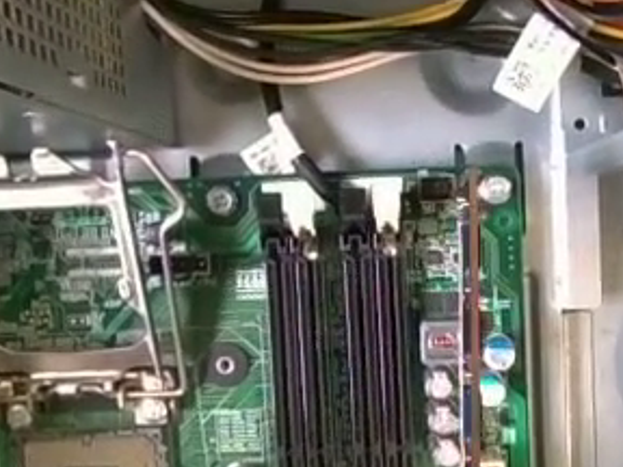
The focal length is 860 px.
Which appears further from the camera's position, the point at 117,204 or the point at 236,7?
the point at 236,7

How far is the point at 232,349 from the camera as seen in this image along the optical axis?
230 millimetres

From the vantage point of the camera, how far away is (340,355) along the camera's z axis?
0.22 meters

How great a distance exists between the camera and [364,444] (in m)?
0.22

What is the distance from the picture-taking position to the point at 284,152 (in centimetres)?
22.7

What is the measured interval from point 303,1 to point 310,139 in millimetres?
37

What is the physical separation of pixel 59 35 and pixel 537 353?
14.5 cm

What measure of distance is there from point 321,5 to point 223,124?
0.04 meters

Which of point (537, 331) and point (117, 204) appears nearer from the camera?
point (117, 204)

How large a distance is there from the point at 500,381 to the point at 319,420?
0.05 m

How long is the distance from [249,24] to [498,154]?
7.3 centimetres

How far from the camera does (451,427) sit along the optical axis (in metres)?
0.21

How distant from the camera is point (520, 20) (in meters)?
0.23

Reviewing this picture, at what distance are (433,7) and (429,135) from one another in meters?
0.03

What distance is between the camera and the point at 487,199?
0.22 meters

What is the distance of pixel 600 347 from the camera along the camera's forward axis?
0.23 meters

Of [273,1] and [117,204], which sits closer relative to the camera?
[117,204]

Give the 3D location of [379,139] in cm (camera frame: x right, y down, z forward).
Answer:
(1.9, -2.6, 23.5)

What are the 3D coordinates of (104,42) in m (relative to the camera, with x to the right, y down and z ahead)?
(-0.043, -0.040, 0.190)

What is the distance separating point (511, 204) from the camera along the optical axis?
0.22 m

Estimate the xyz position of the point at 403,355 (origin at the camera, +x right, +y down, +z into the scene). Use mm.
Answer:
(24, 32, 219)
